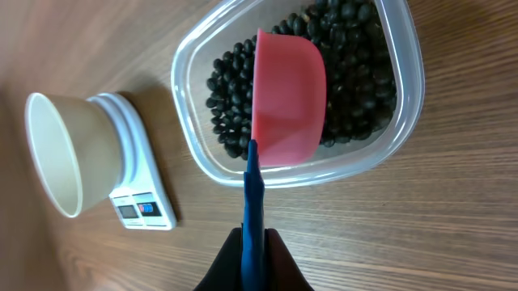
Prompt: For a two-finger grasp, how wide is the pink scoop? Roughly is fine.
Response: Best guess: 4 cm.

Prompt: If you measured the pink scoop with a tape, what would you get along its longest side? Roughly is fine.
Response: Around 7 cm long.

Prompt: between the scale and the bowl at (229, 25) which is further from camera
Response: I'd go with the scale.

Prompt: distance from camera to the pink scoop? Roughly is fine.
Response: Maybe 13 cm.

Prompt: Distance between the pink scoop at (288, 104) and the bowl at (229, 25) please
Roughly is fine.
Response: I get 8 cm.

